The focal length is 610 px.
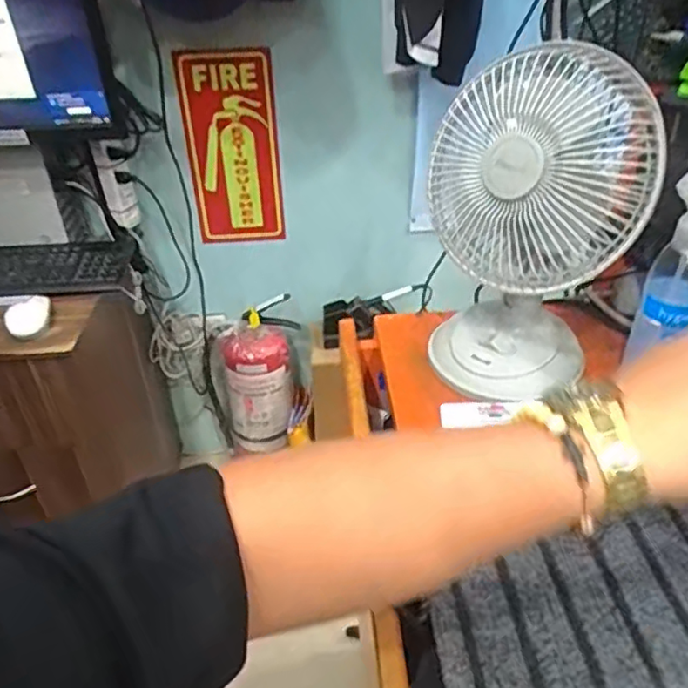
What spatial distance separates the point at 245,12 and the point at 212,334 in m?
0.64

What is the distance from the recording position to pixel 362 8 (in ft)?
3.41

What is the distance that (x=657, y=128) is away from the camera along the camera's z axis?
1.514 feet

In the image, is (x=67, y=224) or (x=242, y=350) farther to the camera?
(x=242, y=350)

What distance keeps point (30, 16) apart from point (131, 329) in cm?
60.6

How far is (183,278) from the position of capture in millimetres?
1308

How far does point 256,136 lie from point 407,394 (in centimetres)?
74.7

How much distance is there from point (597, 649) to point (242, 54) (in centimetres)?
103.1

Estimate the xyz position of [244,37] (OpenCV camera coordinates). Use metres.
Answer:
(-0.165, -0.509, 1.015)

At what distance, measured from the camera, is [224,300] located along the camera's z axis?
136.3 cm

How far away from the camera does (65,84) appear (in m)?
0.91

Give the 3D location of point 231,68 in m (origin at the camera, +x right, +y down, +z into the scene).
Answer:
(-0.200, -0.489, 1.086)

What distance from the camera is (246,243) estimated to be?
51.21 inches

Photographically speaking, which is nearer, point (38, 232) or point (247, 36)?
point (247, 36)

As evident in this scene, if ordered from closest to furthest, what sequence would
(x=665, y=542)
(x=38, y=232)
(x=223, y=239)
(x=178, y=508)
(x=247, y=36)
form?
(x=178, y=508) → (x=665, y=542) → (x=247, y=36) → (x=38, y=232) → (x=223, y=239)

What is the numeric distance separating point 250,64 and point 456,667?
40.60 inches

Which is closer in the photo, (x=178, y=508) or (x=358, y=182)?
(x=178, y=508)

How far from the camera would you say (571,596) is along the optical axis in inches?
16.33

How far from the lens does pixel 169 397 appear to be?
155.2 cm

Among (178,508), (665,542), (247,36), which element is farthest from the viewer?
(247,36)

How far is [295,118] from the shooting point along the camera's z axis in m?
1.16

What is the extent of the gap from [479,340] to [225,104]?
2.525 ft

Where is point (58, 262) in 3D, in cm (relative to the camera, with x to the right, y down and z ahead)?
(-51.5, -14.7, 110.6)
